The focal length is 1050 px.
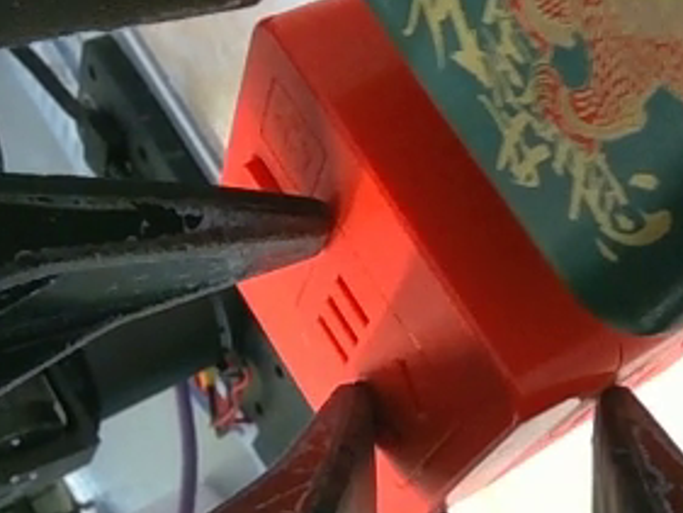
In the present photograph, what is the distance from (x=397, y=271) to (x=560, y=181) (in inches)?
1.39

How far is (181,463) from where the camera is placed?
0.533 metres

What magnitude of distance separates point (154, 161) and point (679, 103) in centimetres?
34.4

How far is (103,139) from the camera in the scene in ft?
1.405

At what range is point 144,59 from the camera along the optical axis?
406 mm

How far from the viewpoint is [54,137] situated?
51.4 centimetres

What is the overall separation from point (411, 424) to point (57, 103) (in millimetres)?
378

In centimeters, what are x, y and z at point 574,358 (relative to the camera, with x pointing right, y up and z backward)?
(2.6, -1.2, -11.6)

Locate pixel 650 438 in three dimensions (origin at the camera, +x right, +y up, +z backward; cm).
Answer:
(3.4, -2.0, -11.3)

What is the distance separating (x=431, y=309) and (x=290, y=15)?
40mm

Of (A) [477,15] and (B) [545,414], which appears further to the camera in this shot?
(B) [545,414]

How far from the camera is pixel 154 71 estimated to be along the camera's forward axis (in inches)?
15.90

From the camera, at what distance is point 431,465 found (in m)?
0.135

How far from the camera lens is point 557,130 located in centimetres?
9.1

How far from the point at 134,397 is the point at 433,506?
0.273 m

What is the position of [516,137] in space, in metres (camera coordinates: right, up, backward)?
(0.016, 0.011, -0.096)

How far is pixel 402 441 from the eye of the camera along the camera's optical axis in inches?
5.47

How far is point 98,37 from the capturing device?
0.426 metres
